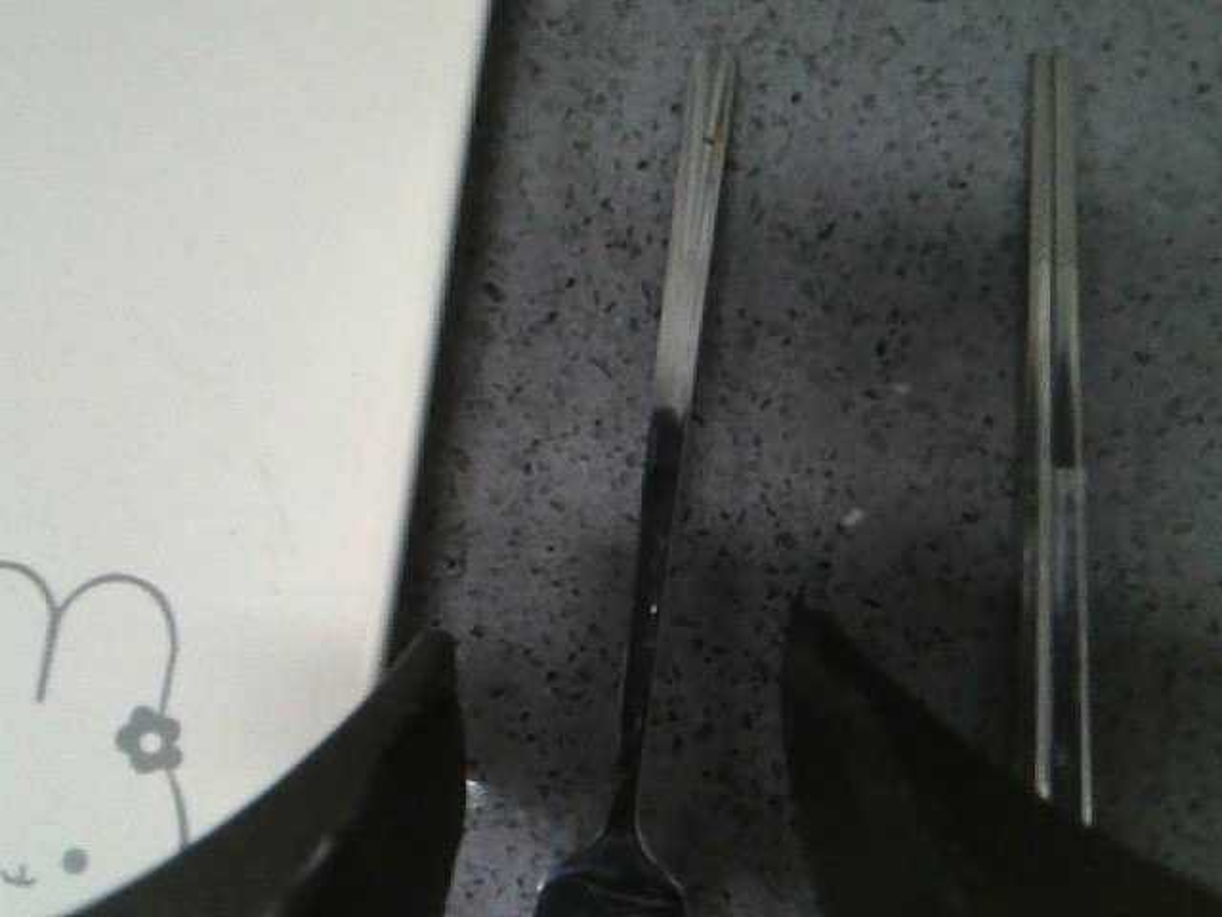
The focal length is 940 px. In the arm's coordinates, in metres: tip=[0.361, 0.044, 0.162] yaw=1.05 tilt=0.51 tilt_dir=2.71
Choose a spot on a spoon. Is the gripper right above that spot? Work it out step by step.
Spoon: pixel (608, 879)
Spot straight below the gripper: (640, 660)
Offset right in the picture ≈ -0.006 m
Offset up in the picture ≈ -0.031 m
Picture right, in the arm's axes = (cos(yaw), sin(yaw)) = (cos(1.05), sin(1.05)) = (0.498, 0.867)
Picture up, in the arm's axes = (-sin(yaw), cos(yaw)) = (-0.867, 0.498)
Move = offset right × picture right + offset up × picture up = -0.006 × (0.498, 0.867) + (-0.031) × (-0.867, 0.498) = (0.024, -0.021) m
Target = tip + move = (0.361, 0.044) + (0.024, -0.021) = (0.385, 0.023) m
Length of the move = √(0.024² + (-0.021)²) = 0.032 m
Lined up (within 0.02 m)? 0.032 ≥ 0.02, so no
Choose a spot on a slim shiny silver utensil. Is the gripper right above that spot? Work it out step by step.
Slim shiny silver utensil: pixel (1054, 667)
Spot straight below the gripper: (640, 660)
Offset right in the picture ≈ 0.068 m
Offset up in the picture ≈ -0.002 m
Picture right, in the arm's axes = (cos(yaw), sin(yaw)) = (cos(1.05), sin(1.05)) = (0.498, 0.867)
Picture up, in the arm's axes = (-sin(yaw), cos(yaw)) = (-0.867, 0.498)
Move = offset right × picture right + offset up × picture up = 0.068 × (0.498, 0.867) + (-0.002) × (-0.867, 0.498) = (0.036, 0.058) m
Target = tip + move = (0.361, 0.044) + (0.036, 0.058) = (0.397, 0.102) m
Length of the move = √(0.036² + 0.058²) = 0.068 m
Lined up (within 0.02 m)? 0.068 ≥ 0.02, so no
